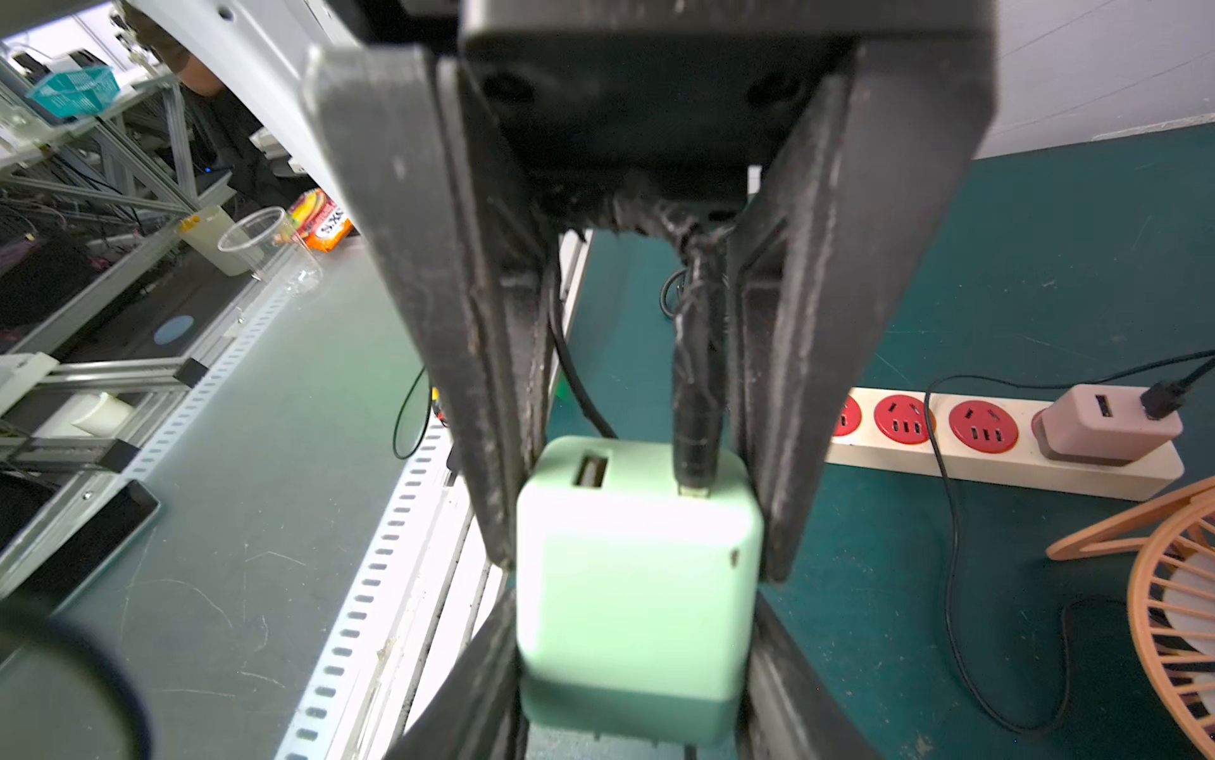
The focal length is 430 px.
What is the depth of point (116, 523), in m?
0.432
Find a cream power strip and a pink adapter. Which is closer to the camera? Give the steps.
Cream power strip: at (973, 454), depth ≈ 27.9 cm
Pink adapter: at (1111, 424), depth ≈ 23.1 cm
Depths: 23.1 < 27.9
Closer: pink adapter
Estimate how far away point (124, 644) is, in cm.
35.3
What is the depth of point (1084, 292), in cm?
37.4
